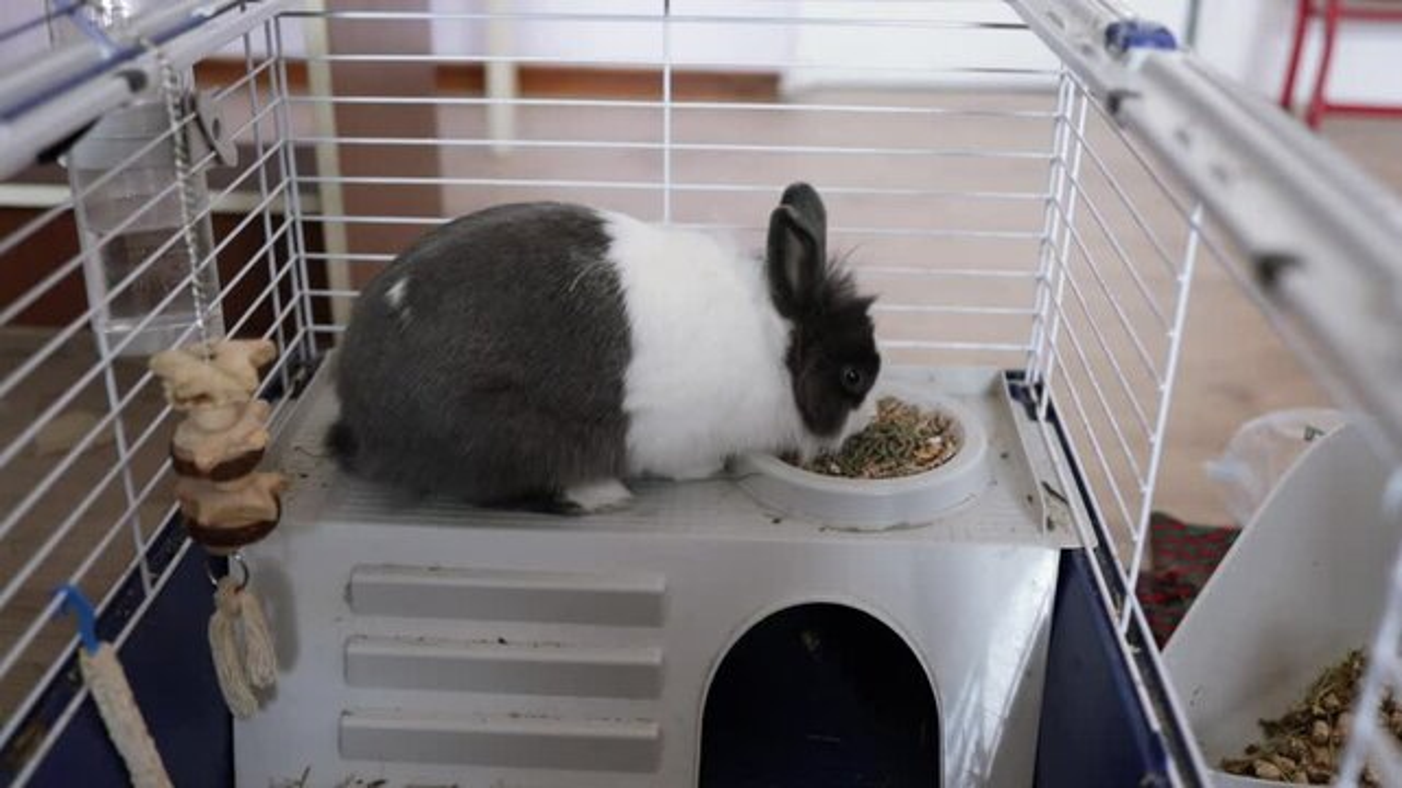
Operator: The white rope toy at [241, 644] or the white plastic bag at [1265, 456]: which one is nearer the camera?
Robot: the white rope toy
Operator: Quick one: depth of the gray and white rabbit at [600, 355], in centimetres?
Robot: 98.8 centimetres
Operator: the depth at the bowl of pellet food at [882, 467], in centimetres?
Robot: 105.3 centimetres
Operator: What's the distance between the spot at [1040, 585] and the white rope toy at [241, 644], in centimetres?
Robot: 36.8 centimetres
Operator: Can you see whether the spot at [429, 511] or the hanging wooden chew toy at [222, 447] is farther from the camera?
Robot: the spot at [429, 511]
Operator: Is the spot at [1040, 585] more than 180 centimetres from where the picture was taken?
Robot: no
